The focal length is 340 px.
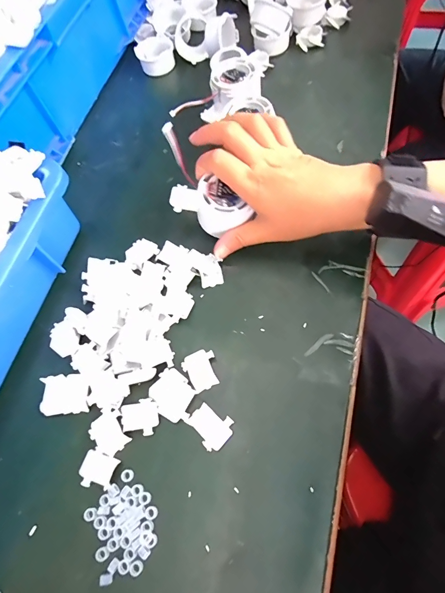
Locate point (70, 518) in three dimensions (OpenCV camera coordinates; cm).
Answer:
(-12.1, 17.7, 27.0)

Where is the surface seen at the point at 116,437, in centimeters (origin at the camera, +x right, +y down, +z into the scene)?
(-9.1, 12.1, 29.0)

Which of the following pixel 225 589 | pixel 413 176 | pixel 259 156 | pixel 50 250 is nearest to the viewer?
pixel 225 589

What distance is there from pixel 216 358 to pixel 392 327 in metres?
0.283

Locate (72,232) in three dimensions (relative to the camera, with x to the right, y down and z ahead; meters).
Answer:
(-0.161, -0.069, 0.363)

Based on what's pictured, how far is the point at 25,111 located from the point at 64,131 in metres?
0.060

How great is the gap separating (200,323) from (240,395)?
78mm

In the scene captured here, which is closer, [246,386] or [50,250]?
[246,386]

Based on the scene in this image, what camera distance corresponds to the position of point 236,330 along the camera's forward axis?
317 mm

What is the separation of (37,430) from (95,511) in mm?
89

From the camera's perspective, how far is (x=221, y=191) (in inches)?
12.59

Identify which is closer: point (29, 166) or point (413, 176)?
point (413, 176)

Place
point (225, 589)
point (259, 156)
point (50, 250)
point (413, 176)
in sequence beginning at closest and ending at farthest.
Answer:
1. point (225, 589)
2. point (413, 176)
3. point (259, 156)
4. point (50, 250)

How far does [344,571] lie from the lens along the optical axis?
407 mm

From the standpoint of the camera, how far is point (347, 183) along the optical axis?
28.3cm

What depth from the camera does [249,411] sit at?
28.5 centimetres

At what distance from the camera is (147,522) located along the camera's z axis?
0.859 feet

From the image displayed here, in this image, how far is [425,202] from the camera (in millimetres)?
233

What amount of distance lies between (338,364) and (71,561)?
262mm

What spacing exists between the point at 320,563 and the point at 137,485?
147 mm

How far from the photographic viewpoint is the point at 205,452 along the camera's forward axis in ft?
0.900

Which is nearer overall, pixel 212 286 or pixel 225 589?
pixel 225 589

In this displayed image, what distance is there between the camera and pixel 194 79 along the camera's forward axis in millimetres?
490
